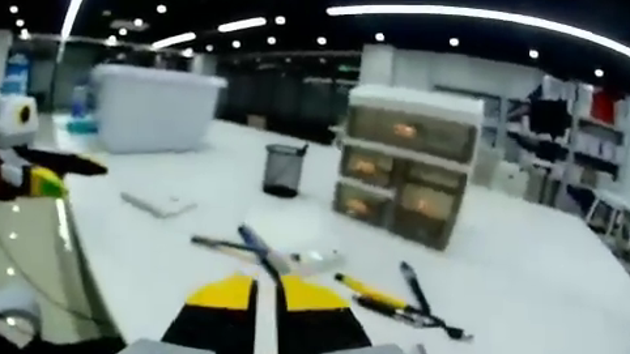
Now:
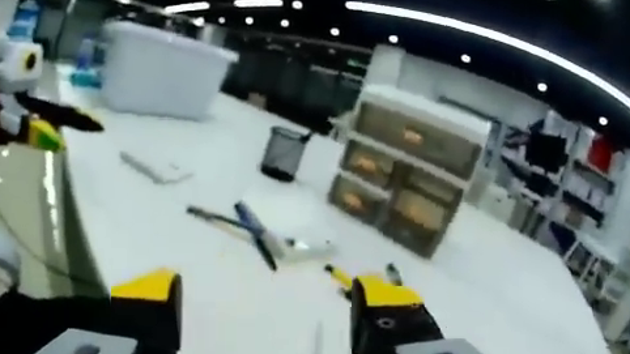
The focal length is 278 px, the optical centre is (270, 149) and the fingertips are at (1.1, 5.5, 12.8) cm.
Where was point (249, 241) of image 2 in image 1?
[256, 262]
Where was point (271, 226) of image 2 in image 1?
[275, 245]
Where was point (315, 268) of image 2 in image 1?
[325, 279]
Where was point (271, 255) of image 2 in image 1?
[277, 273]
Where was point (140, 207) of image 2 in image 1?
[144, 243]
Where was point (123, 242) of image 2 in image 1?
[130, 279]
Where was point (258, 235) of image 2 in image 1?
[263, 256]
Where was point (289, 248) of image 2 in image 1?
[295, 264]
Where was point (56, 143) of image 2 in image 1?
[59, 188]
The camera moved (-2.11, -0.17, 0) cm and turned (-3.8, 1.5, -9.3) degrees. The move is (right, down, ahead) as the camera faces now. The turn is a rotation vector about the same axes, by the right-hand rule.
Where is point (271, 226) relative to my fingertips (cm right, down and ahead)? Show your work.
Match in image 1: (275, 245)
Lens distortion: small
With the camera's turn undone = (275, 245) rotated by (3.8, -1.5, 9.3) degrees = (254, 224)
Shift in x = 254 - 271 = -17 px
Pixels from centre = 254 - 270 = -16 px
Depth = (focal length * move right - pixels from centre * move ahead) / shift = (278 * (-2.11) - (-16) * 0) / (-17) = (-586.58 - 0) / (-17) = -586.58 / (-17) = 34.5 cm
Right of the camera: about 0.1 cm
Down from the camera: about 9.8 cm
From the fingertips = (right, down, depth) - fingertips = (0.1, 9.8, 34.5) - (1.1, 5.5, 12.8) = (-1.0, 4.3, 21.7) cm
Between the fingers? no
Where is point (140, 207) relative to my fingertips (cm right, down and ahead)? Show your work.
Match in image 1: (144, 243)
Lens distortion: too large to triangulate
Estimated depth: about 31.1 cm
Right of the camera: about -16.0 cm
Down from the camera: about 7.1 cm
From the fingertips = (right, down, depth) - fingertips = (-16.0, 7.1, 31.1) - (1.1, 5.5, 12.8) = (-17.1, 1.6, 18.3) cm
Between the fingers? no
